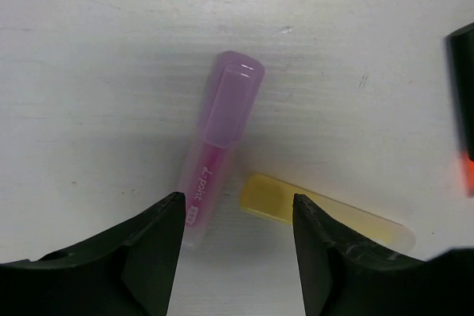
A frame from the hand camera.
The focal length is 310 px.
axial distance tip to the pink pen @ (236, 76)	4.5 centimeters
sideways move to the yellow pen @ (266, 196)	Right: 1.5 centimeters
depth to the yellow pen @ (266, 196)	17.9 centimeters
